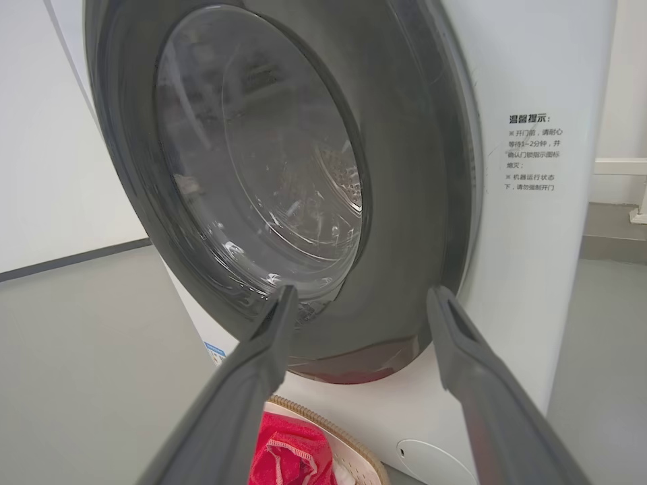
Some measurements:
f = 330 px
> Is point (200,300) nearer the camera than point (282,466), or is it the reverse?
point (282,466)
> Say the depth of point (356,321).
13.2 inches
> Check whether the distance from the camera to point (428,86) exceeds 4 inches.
yes
